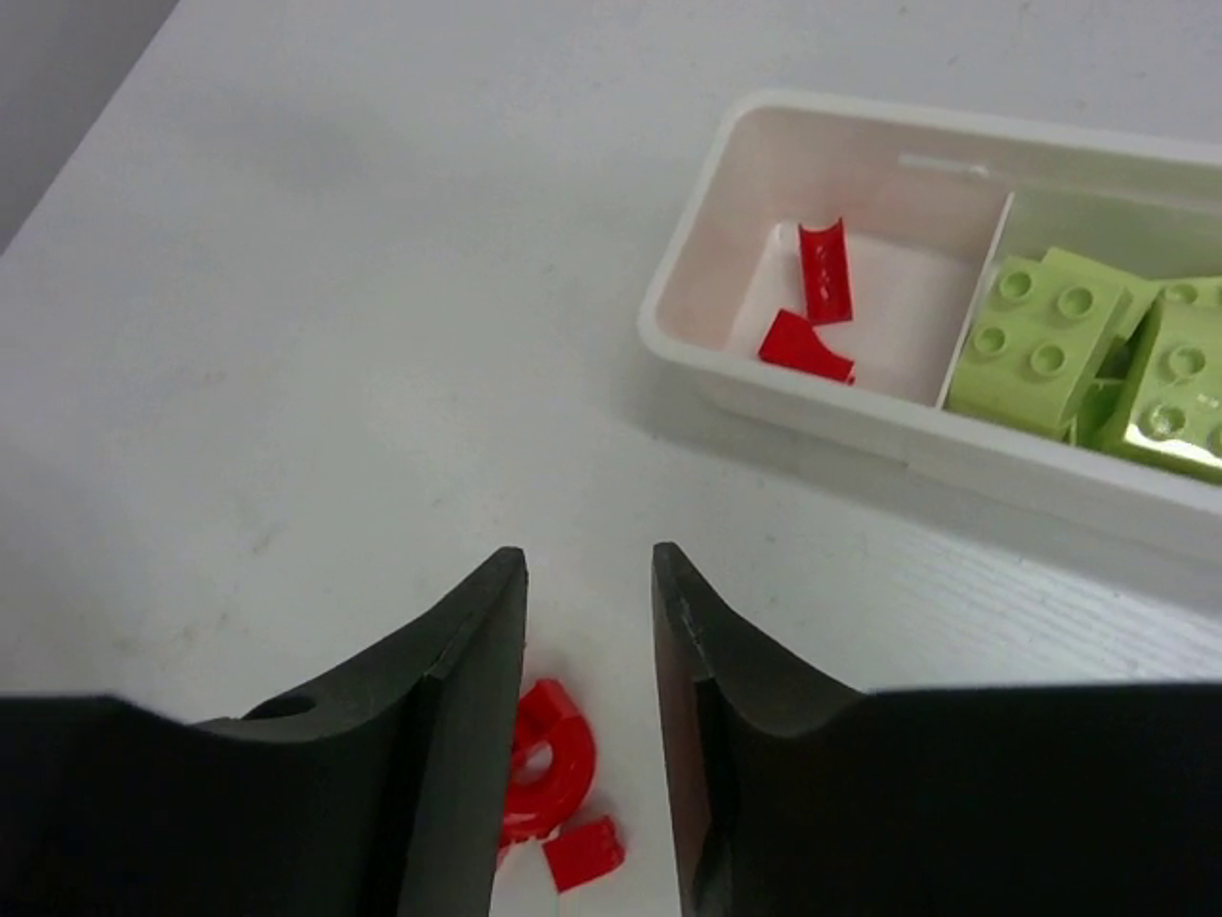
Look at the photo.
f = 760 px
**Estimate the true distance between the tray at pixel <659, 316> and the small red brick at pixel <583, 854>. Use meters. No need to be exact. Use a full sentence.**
The distance from the tray at pixel <659, 316> to the small red brick at pixel <583, 854> is 0.17 meters.

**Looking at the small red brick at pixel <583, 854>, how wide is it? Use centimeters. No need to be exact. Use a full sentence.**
Measured across, the small red brick at pixel <583, 854> comes to 2 centimeters.

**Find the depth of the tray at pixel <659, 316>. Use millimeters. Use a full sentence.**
The camera is separated from the tray at pixel <659, 316> by 232 millimeters.

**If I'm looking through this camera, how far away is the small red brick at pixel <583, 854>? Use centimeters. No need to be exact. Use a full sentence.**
The estimated depth of the small red brick at pixel <583, 854> from the camera is 24 centimeters.

